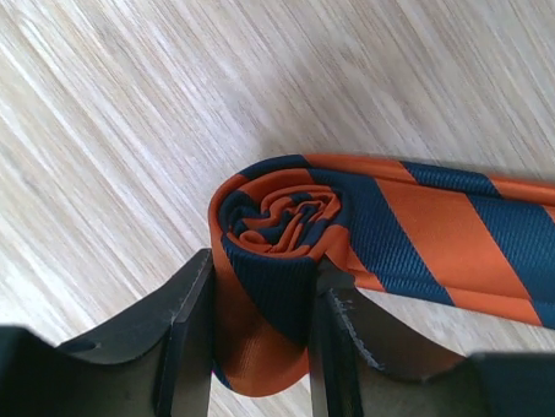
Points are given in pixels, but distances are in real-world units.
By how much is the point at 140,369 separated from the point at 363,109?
0.393 ft

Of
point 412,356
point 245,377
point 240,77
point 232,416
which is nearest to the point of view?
point 412,356

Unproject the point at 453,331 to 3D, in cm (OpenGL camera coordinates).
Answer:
(6.6, -4.6, -18.1)

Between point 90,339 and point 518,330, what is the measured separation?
159 mm

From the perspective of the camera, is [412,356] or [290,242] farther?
[290,242]

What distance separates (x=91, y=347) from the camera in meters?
0.071

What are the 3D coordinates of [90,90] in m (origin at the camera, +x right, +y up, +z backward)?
(-0.066, 0.042, -0.168)

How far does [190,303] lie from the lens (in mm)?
100

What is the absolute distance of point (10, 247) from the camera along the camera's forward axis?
0.624 ft

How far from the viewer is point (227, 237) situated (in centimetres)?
12.7

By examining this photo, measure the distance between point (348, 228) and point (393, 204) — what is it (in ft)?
0.080

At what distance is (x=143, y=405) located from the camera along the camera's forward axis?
67 mm

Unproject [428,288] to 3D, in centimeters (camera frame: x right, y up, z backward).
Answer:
(5.3, -2.8, -17.0)

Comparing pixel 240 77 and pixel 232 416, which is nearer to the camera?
pixel 240 77

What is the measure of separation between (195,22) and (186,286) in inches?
3.68

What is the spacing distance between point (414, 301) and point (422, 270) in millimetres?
18

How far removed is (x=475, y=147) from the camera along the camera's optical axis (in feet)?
0.527

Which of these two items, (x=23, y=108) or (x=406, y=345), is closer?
(x=406, y=345)

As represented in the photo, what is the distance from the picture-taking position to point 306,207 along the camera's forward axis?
0.477 feet

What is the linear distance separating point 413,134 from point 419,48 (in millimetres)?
28

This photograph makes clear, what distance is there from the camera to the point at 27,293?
0.642 ft

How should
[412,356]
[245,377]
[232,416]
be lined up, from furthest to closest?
[232,416]
[245,377]
[412,356]

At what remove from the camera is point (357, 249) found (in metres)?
0.165
